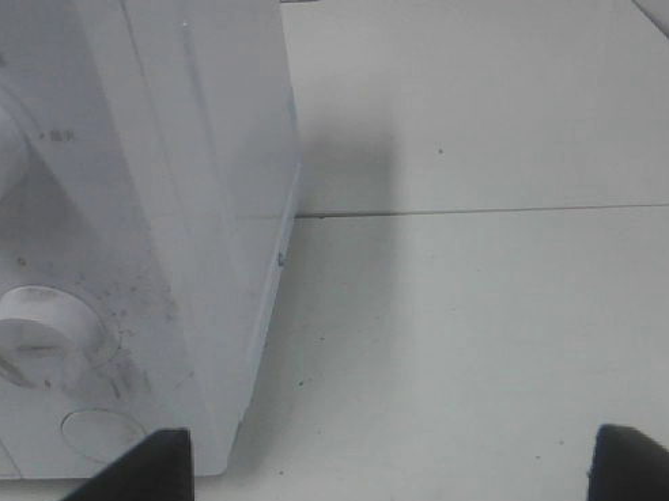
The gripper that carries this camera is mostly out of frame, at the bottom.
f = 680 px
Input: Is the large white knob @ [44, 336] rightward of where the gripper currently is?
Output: no
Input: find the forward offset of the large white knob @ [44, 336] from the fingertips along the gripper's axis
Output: 11.5 centimeters
